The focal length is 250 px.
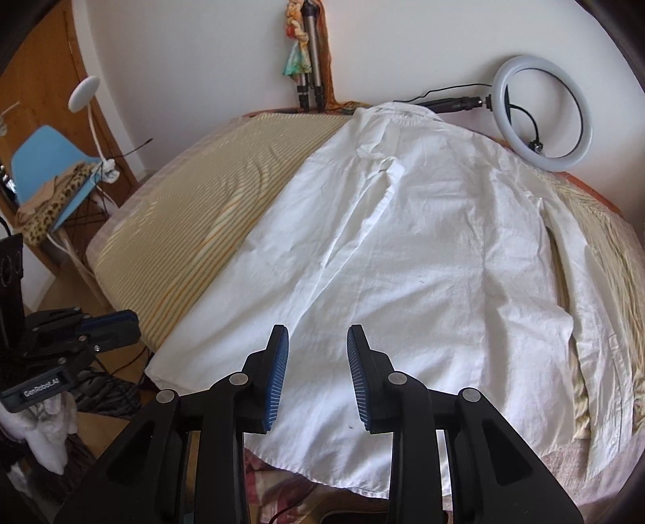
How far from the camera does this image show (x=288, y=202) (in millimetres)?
282

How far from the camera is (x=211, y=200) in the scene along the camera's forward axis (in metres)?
0.336

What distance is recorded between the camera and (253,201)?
0.315m

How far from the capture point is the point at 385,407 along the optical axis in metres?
0.066

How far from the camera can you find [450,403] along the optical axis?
62mm

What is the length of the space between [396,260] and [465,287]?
70mm

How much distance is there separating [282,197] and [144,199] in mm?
346

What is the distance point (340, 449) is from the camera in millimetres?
132

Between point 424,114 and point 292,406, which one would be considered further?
point 424,114

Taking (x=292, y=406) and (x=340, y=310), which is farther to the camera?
(x=340, y=310)

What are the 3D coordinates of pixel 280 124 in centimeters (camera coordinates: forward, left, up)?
(49.9, 8.7, 32.9)

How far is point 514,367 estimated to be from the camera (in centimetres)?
13.6

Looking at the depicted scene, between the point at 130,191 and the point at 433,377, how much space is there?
186.5cm

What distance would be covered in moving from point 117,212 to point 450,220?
646 millimetres

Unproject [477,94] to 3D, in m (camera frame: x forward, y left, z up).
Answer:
(0.346, -0.338, 0.368)

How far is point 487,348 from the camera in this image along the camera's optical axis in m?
0.156

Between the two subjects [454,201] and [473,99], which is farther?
[473,99]

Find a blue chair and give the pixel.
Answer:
[44, 161]
